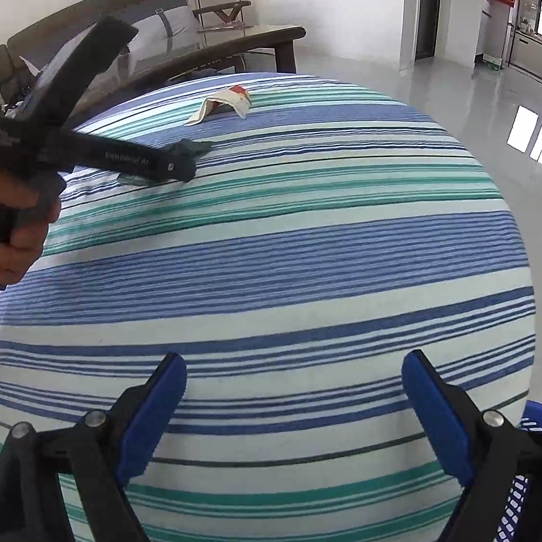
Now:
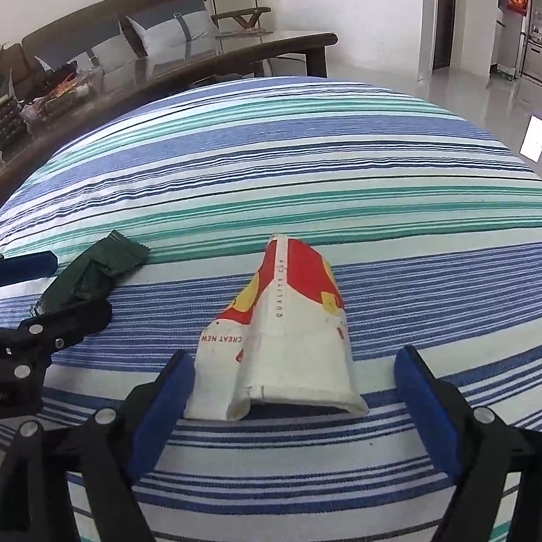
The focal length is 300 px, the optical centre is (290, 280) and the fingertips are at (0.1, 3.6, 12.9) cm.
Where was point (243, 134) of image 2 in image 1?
[191, 131]
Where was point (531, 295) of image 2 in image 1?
[419, 262]
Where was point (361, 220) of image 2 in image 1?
[270, 199]
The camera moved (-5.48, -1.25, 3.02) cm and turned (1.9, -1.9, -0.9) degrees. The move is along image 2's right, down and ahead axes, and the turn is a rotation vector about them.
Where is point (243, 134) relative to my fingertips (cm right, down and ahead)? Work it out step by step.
In image 1: (191, 131)
Lens distortion: too large to triangulate
Depth ≈ 25.7 cm
Right of the camera ≈ -4.4 cm
Down from the camera ≈ -13.8 cm
From the fingertips = (right, down, depth) − fingertips = (-4.4, -13.8, 25.7) − (0.1, 3.6, 12.9) = (-4.5, -17.4, 12.8) cm
Is that point where the fingertips would close? no
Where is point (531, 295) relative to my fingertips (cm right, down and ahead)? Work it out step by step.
In image 1: (419, 262)
Lens distortion: too large to triangulate
Depth ≈ 12.8 cm
Right of the camera ≈ 13.5 cm
Down from the camera ≈ 0.9 cm
From the fingertips = (right, down, depth) − fingertips = (13.5, 0.9, 12.8) − (0.1, 3.6, 12.9) = (13.4, -2.7, -0.1) cm
Is that point where the fingertips would close? no
